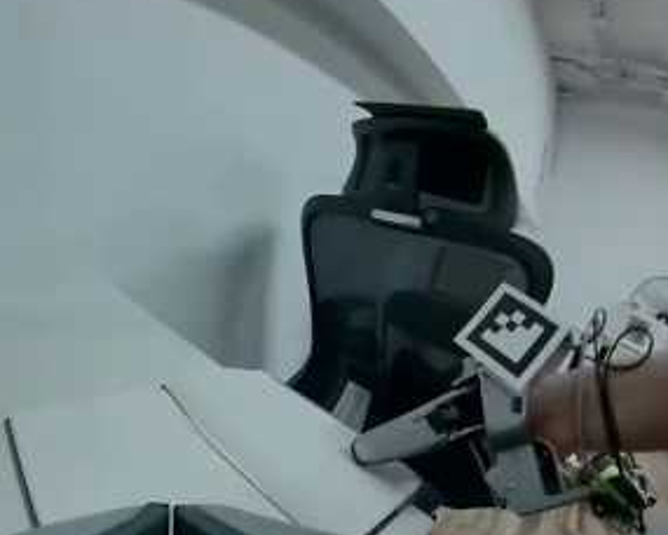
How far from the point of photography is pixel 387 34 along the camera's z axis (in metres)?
0.970

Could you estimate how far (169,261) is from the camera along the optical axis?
65.9 centimetres

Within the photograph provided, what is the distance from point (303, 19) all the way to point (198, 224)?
583 mm

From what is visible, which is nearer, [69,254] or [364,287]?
[69,254]

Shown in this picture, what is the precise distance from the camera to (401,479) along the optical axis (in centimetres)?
28.4

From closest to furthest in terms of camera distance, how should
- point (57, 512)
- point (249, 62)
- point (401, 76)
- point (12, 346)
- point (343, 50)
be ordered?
point (57, 512)
point (12, 346)
point (249, 62)
point (343, 50)
point (401, 76)

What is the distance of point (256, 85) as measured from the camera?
2.493 feet

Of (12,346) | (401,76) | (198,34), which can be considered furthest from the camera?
(401,76)

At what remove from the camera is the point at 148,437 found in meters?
0.217

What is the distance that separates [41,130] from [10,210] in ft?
0.447

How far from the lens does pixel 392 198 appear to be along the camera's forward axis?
67.6 cm

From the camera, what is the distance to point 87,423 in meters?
0.204

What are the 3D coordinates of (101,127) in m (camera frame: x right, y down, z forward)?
(-0.355, -0.252, 0.493)

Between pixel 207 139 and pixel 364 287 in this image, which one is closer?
pixel 207 139

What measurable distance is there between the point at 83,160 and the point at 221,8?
1.421 ft

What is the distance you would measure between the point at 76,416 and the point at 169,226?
499 mm

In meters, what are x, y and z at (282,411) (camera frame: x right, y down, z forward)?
(-0.042, 0.137, 0.325)

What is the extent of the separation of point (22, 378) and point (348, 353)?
68.1cm

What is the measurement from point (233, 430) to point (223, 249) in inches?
22.09

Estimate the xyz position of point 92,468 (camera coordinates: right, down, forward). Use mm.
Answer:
(-145, 129, 165)

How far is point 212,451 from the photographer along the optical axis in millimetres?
230

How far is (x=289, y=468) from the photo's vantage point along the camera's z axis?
245 millimetres

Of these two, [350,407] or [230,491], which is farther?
[350,407]
